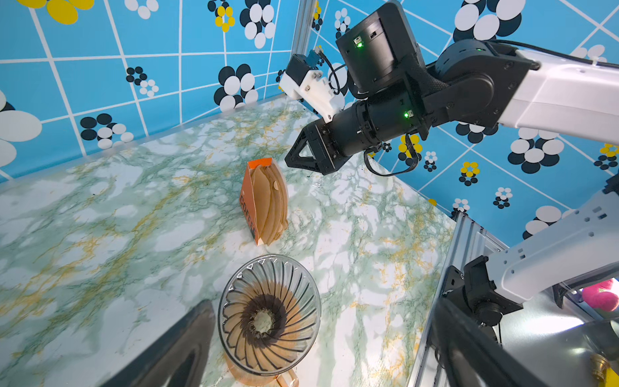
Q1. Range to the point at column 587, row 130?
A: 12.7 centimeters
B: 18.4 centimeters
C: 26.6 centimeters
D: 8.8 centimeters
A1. B: 18.4 centimeters

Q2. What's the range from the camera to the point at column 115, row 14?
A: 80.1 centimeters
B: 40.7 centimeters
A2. B: 40.7 centimeters

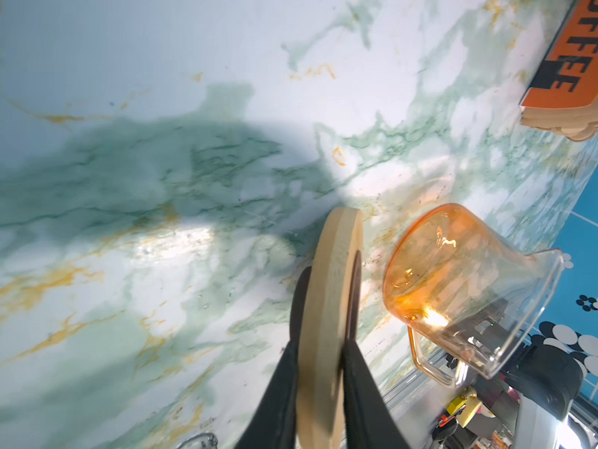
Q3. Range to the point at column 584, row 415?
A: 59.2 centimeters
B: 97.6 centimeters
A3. A: 59.2 centimeters

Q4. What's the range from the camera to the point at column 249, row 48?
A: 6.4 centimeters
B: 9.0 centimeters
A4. B: 9.0 centimeters

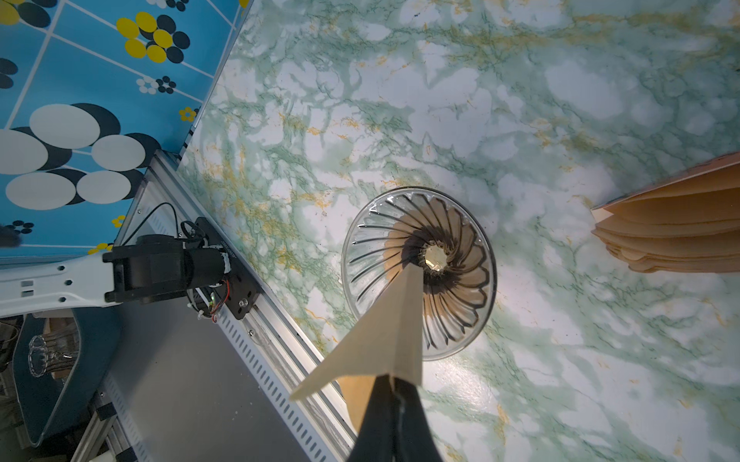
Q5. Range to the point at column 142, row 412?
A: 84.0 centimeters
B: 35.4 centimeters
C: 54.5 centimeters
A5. C: 54.5 centimeters

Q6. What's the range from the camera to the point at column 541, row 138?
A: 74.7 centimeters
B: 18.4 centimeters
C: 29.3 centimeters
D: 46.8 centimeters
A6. C: 29.3 centimeters

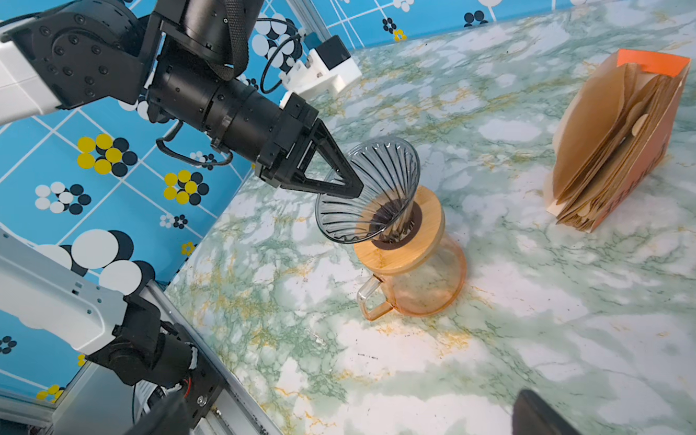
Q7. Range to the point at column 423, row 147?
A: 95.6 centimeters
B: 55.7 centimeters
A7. B: 55.7 centimeters

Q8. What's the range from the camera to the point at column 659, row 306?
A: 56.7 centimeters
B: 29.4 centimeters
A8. B: 29.4 centimeters

